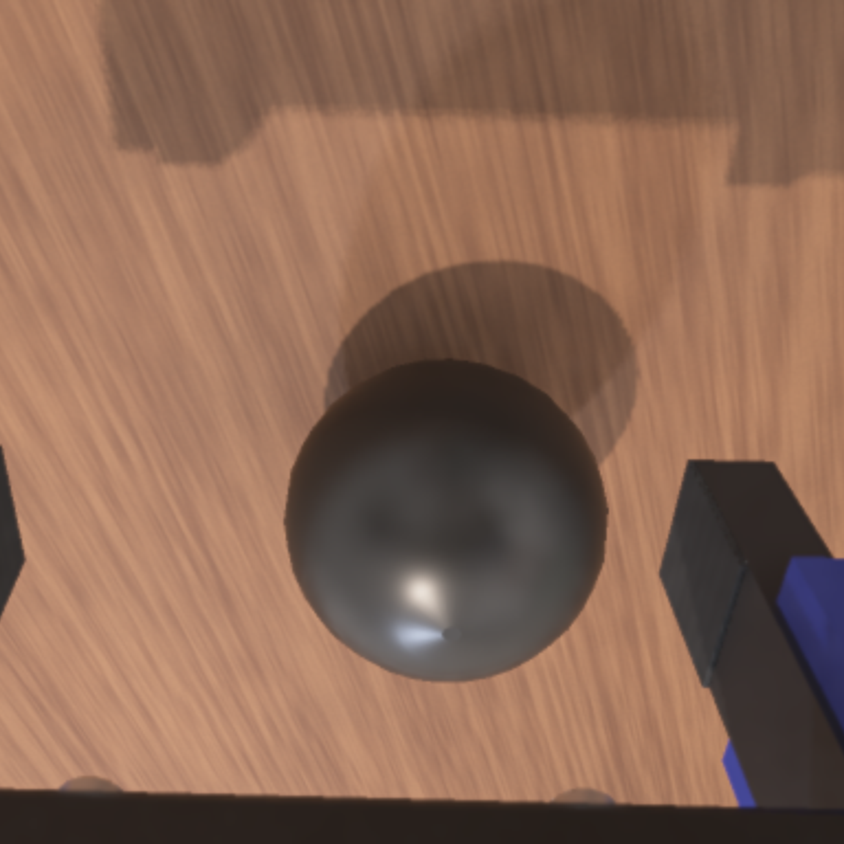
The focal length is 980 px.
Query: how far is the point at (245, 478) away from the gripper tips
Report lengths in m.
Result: I estimate 0.097 m.
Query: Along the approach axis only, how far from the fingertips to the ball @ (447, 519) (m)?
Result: Looks like 0.026 m.
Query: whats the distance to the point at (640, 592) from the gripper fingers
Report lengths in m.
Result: 0.131 m away.
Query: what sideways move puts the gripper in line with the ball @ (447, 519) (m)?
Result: Around 0.016 m to the right.
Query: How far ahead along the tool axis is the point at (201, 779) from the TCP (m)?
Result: I'd say 0.080 m.
